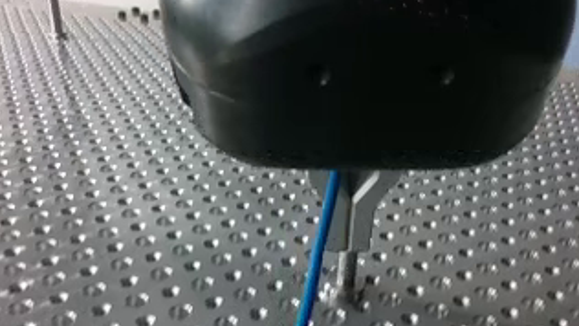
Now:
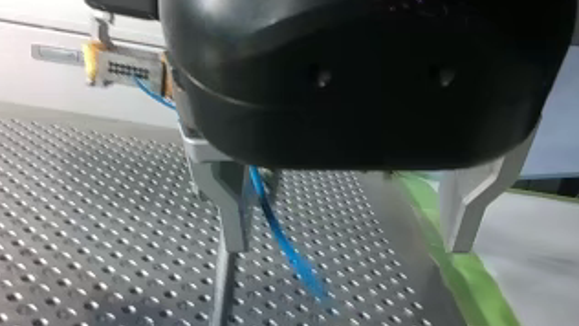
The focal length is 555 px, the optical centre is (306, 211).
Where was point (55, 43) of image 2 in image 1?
out of view
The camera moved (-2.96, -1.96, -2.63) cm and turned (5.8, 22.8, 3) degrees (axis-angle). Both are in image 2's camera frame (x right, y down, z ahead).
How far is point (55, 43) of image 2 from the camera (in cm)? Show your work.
Match in image 1: out of view, so can't triangulate
Depth by eye ≈ 105.2 cm
